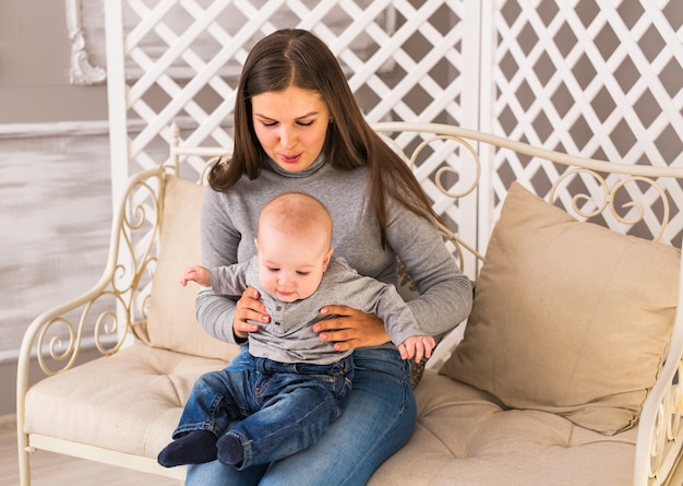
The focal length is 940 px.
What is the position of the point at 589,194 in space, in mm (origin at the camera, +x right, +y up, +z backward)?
(725, 140, -2752)

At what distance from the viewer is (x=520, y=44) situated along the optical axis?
308cm

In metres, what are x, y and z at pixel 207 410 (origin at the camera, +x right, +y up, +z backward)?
(-0.24, -0.30, -1.68)

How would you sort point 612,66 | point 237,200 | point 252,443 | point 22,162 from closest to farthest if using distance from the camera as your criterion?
point 252,443 < point 237,200 < point 612,66 < point 22,162

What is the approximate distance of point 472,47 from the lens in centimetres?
282

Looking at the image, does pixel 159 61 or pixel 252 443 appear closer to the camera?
pixel 252 443

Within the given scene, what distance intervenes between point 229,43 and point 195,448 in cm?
149

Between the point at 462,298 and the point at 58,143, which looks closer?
the point at 462,298

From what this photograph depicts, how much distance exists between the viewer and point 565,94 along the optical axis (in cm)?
289

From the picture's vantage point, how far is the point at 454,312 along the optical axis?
5.94 feet

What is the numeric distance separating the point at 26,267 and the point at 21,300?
0.38 feet

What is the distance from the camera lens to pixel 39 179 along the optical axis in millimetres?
3086

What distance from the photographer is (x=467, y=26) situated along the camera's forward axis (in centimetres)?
282

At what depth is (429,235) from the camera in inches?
73.1

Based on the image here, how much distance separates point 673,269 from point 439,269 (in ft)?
1.55

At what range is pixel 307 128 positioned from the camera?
1772 millimetres

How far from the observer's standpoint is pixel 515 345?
1.96 metres

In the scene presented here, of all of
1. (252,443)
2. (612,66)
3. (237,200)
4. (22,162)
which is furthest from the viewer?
(22,162)

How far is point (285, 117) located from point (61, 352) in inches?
71.0

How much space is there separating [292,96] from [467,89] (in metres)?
1.22

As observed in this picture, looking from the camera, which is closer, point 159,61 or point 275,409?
point 275,409

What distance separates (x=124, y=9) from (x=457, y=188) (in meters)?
1.24

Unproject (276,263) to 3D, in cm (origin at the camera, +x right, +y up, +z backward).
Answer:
(-11, -4, -165)
